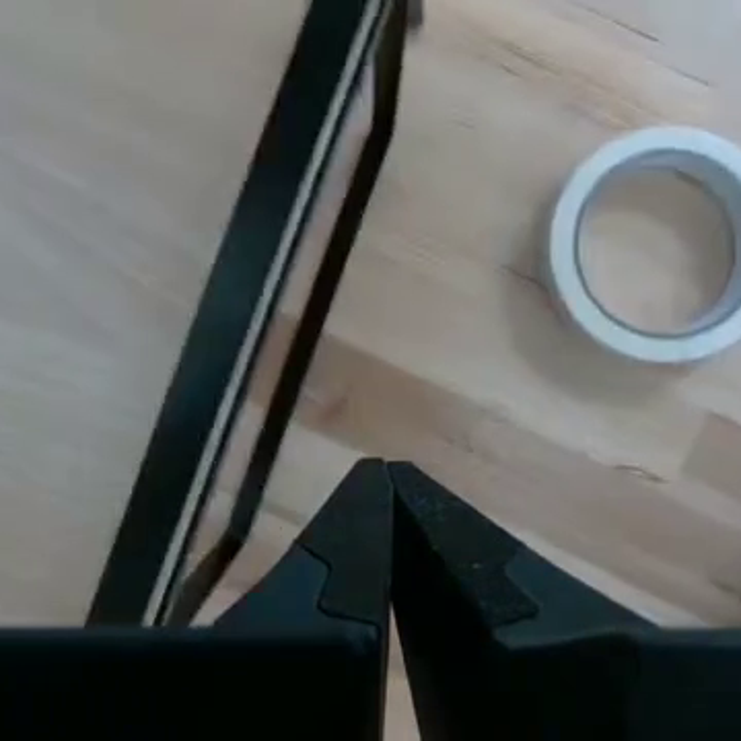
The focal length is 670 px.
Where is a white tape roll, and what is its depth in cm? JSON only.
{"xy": [672, 151], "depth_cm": 28.9}
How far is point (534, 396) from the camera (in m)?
0.31
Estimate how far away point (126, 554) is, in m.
0.13
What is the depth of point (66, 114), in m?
0.17
